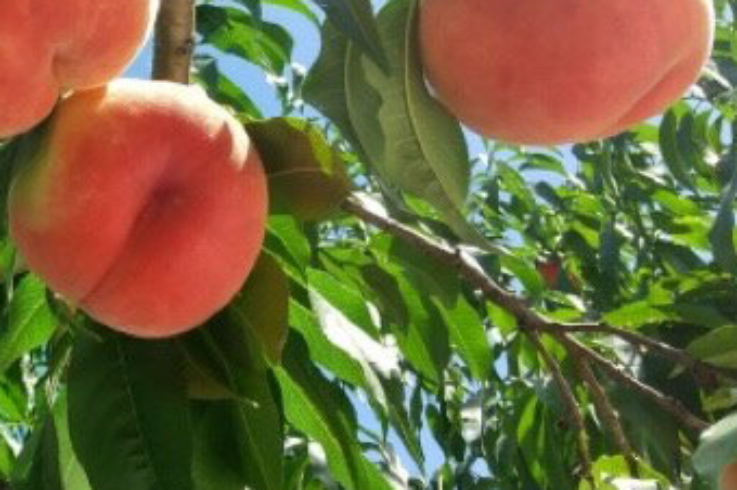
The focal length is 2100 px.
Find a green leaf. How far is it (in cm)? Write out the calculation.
Position in the image: (408, 120)
Edges: (380, 11), (464, 237)
Size in pixels = sqrt((464 - 380)^2 + (237 - 11)^2) = 241 px
Physical size ≈ 6.9 cm
Depth = focal length * physical size / size in pixels = 2100 * 6.9 / 241 = 60.1 cm
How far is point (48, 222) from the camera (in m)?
0.616
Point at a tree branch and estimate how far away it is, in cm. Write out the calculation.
Position in the image: (512, 302)
Edges: (347, 198), (703, 428)
Size in pixels = sqrt((703 - 347)^2 + (428 - 198)^2) = 424 px
Physical size ≈ 15.4 cm
Depth = focal length * physical size / size in pixels = 2100 * 15.4 / 424 = 76.3 cm
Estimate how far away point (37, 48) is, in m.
0.576
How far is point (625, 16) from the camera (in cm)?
58.0
